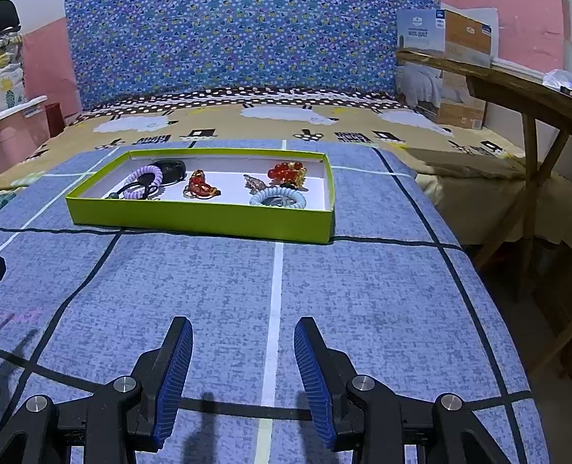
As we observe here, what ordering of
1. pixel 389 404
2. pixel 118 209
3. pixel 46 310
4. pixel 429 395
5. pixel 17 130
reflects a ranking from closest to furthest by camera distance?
pixel 389 404 < pixel 429 395 < pixel 46 310 < pixel 118 209 < pixel 17 130

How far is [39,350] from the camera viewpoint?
0.142 m

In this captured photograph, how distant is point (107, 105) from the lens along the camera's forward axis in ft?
4.165

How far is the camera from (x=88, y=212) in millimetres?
266

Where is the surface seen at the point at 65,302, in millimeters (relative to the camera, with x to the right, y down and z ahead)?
(-165, 52, 182)

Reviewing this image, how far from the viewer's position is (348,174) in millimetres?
396

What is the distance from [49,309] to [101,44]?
1.564m

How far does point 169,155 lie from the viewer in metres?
0.387

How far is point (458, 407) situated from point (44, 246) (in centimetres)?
34.7

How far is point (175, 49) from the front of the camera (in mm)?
1209

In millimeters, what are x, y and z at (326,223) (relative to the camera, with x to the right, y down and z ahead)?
(34, -7, 254)

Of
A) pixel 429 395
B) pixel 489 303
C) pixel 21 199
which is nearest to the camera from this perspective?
pixel 429 395

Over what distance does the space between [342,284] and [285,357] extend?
0.255ft

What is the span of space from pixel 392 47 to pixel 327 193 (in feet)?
4.663

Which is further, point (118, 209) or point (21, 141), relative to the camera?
point (21, 141)

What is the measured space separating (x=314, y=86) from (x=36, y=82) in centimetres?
152.1

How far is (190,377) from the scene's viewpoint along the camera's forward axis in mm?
150

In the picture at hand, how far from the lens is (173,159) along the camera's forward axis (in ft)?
1.273

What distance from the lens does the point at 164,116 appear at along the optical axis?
0.999m

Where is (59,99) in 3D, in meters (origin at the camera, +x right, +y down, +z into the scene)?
(-1.185, -0.753, 1.192)

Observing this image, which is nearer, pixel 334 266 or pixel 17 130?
pixel 334 266

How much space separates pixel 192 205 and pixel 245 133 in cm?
59.5

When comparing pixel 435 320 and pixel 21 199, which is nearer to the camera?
pixel 435 320
